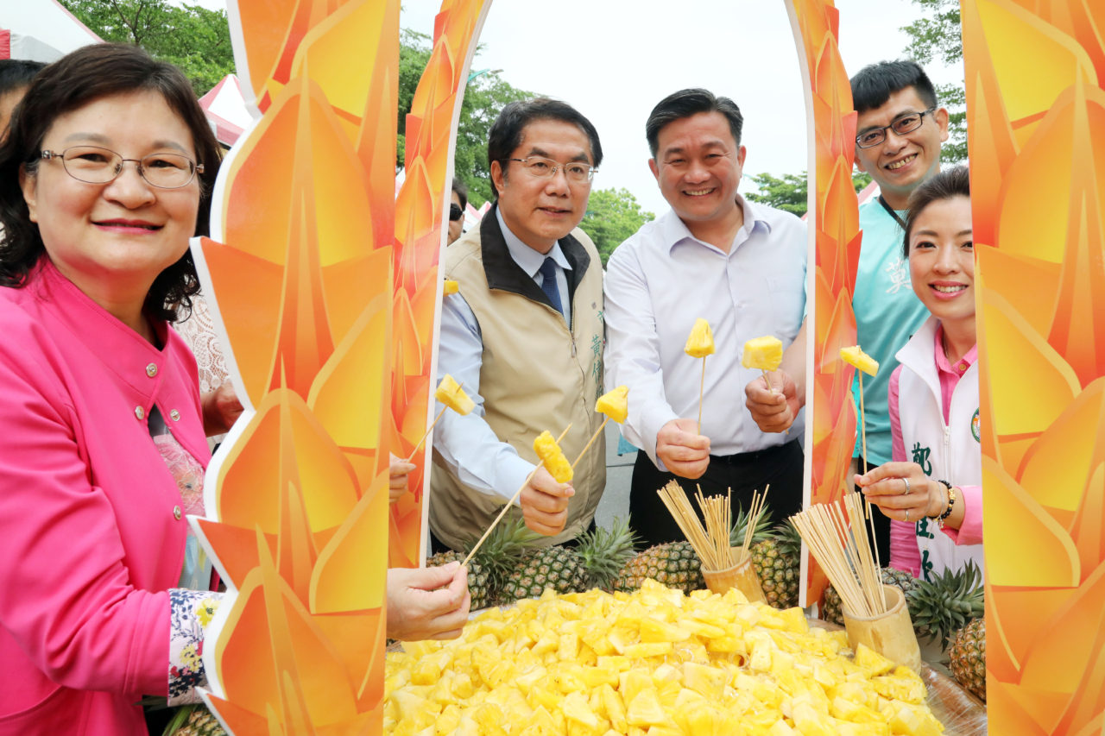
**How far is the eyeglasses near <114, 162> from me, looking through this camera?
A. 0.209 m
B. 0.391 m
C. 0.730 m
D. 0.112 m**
C.

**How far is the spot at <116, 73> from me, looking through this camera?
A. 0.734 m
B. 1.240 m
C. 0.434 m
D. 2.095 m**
A.

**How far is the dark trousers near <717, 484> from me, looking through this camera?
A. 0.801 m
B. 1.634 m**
B.

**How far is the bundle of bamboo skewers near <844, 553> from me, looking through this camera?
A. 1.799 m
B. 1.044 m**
B.

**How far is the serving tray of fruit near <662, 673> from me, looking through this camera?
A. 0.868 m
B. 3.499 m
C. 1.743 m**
A.

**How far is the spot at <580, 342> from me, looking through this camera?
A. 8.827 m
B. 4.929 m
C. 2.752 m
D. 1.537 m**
D.

